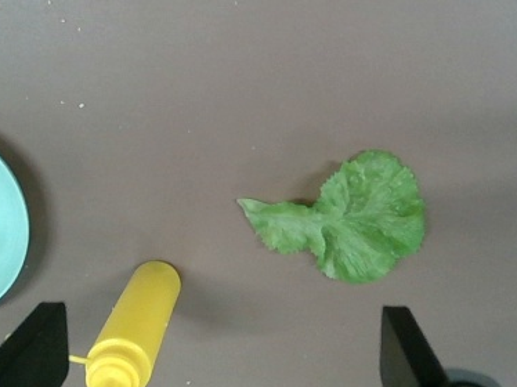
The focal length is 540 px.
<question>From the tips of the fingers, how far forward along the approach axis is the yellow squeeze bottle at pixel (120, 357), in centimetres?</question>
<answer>19.5 cm.</answer>
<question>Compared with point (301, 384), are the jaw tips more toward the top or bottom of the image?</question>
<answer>Top.</answer>
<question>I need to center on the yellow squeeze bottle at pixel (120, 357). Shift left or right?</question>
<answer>Left.</answer>
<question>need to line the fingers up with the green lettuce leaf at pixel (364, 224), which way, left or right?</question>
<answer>Right.</answer>
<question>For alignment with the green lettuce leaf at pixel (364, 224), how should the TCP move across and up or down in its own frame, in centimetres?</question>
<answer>10.6 cm right, 7.1 cm down.</answer>
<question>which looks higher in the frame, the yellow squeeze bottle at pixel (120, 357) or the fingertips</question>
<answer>The fingertips.</answer>
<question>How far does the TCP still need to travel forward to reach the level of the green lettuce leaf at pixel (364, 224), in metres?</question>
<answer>0.323 m.</answer>
